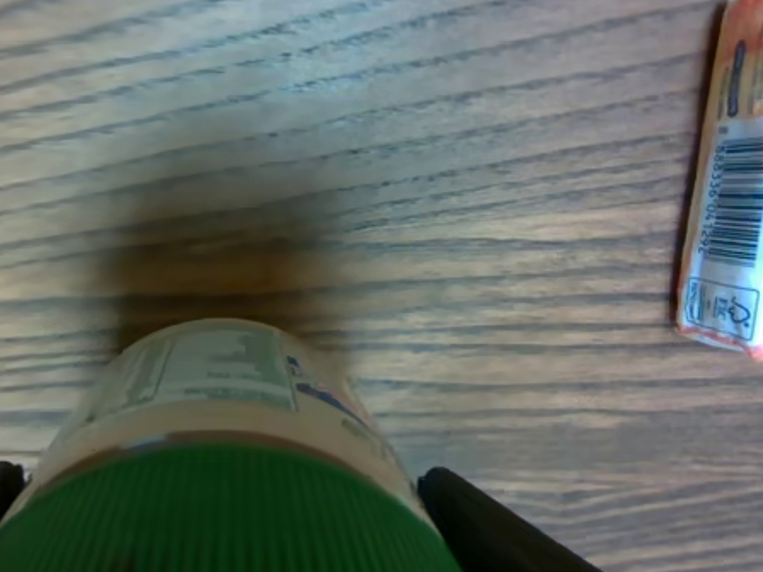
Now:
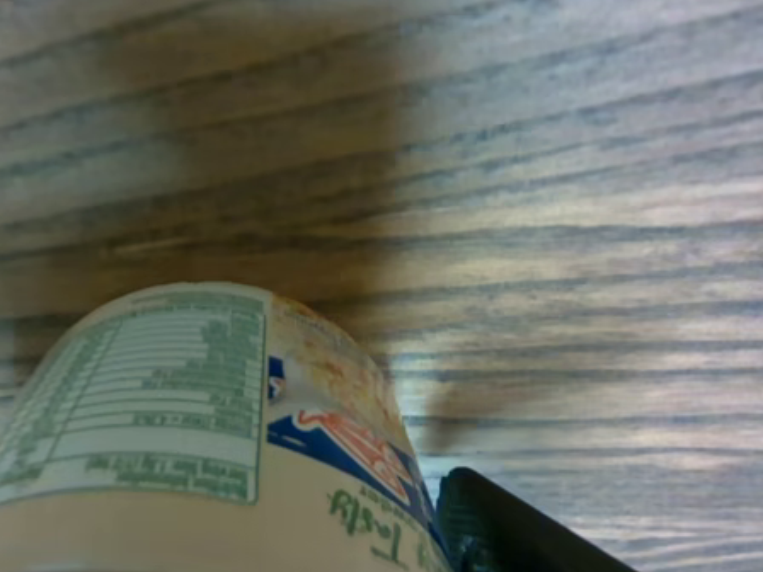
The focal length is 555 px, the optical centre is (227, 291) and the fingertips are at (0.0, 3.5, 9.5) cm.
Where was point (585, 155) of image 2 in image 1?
[494, 192]
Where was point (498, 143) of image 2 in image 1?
[440, 183]
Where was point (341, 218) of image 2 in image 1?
[343, 229]
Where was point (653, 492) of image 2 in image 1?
[574, 448]
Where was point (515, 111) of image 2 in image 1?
[449, 163]
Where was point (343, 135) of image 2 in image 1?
[344, 175]
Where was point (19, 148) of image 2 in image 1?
[133, 177]
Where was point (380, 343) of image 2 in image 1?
[371, 321]
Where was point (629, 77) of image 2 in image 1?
[514, 146]
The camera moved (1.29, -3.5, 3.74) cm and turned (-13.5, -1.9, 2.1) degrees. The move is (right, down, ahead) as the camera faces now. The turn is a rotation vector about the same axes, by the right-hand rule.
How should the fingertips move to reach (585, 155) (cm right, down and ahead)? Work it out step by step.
Match in image 1: (494, 192)
Lens distortion: small
Corrected for the turn = (494, 192) rotated by (13.5, 1.9, -2.1) degrees = (532, 34)
Disparity in y = 34 − 155 = -121 px
Pixels from centre = 34 − 291 = -257 px
Depth = (focal length × move down − pixels from centre × move ahead) ÷ disparity = (555 × (-3.5) − (-257) × 3.74) ÷ (-121) = (-1942.5 − (-961.18)) ÷ (-121) = -981.32 ÷ (-121) = 8.1 cm
Right of the camera = (x − centre x) × depth ÷ focal length = (585 − 227) × 8.1 ÷ 555 = 5.2 cm
Down from the camera = (y − centre y) × depth ÷ focal length = (155 − 291) × 8.1 ÷ 555 = -2.0 cm
From the fingertips = (right, down, depth) − fingertips = (5.2, -2.0, 8.1) − (0.0, 3.5, 9.5) = (5.2, -5.5, -1.4) cm
Is that point where the fingertips would close? no
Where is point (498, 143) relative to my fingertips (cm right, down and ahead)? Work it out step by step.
Match in image 1: (440, 183)
Lens distortion: small
Corrected for the turn = (440, 183) rotated by (13.5, 1.9, -2.1) degrees = (473, 26)
Disparity in y = 26 − 143 = -117 px
Pixels from centre = 26 − 291 = -265 px
Depth = (focal length × move down − pixels from centre × move ahead) ÷ disparity = (555 × (-3.5) − (-265) × 3.74) ÷ (-117) = (-1942.5 − (-991.1)) ÷ (-117) = -951.4 ÷ (-117) = 8.1 cm
Right of the camera = (x − centre x) × depth ÷ focal length = (498 − 227) × 8.1 ÷ 555 = 4.0 cm
Down from the camera = (y − centre y) × depth ÷ focal length = (143 − 291) × 8.1 ÷ 555 = -2.2 cm
From the fingertips = (right, down, depth) − fingertips = (4.0, -2.2, 8.1) − (0.0, 3.5, 9.5) = (4.0, -5.7, -1.4) cm
Is that point where the fingertips would close? no
